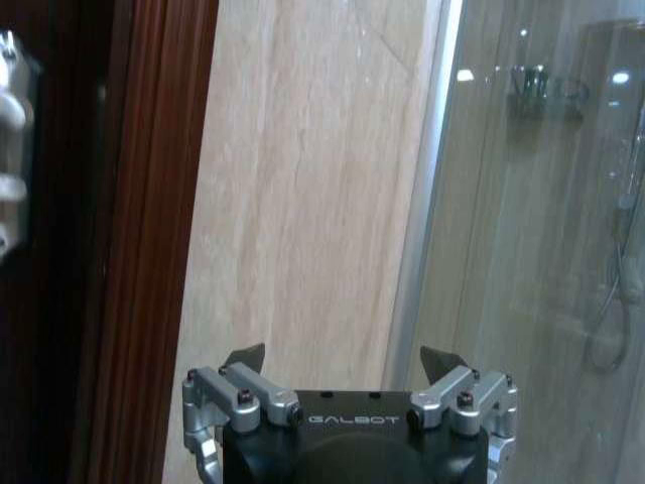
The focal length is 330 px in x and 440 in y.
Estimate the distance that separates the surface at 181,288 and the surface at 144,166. 91 mm.
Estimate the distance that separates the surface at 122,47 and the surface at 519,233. 620 mm.
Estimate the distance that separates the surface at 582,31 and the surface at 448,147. 250 mm.
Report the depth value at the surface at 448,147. 680 mm.
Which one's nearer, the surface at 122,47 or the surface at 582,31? The surface at 122,47.
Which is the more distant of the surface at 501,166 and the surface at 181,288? The surface at 501,166.
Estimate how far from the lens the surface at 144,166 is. 286 mm.
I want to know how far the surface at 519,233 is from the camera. 597 mm.
